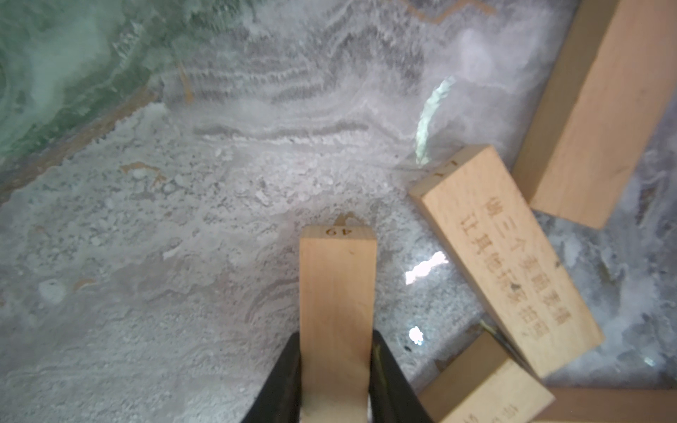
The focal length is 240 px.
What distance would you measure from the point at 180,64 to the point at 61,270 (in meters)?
0.089

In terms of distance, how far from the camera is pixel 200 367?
0.328 ft

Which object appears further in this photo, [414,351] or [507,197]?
[414,351]

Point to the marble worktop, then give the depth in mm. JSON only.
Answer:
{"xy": [147, 292], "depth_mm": 94}

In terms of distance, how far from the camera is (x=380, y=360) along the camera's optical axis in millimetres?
77

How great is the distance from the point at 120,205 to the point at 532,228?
0.140 m

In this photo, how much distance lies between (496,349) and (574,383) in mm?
48

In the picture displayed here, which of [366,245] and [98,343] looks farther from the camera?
[98,343]

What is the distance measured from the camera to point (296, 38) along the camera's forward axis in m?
0.076

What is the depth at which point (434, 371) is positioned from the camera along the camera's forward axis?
3.91 inches

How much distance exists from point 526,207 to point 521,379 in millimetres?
58

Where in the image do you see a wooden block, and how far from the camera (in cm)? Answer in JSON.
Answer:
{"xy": [337, 279], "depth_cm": 7.5}

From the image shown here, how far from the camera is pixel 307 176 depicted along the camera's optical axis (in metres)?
0.084

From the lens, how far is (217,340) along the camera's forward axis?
9.7 cm

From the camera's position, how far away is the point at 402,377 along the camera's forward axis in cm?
7.0

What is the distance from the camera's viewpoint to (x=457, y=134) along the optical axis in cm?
8.1

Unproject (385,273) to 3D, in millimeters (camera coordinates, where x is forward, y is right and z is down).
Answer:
(91, 19, 24)

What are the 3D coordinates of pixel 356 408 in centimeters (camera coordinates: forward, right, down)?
(8.2, 0.7, 6.5)
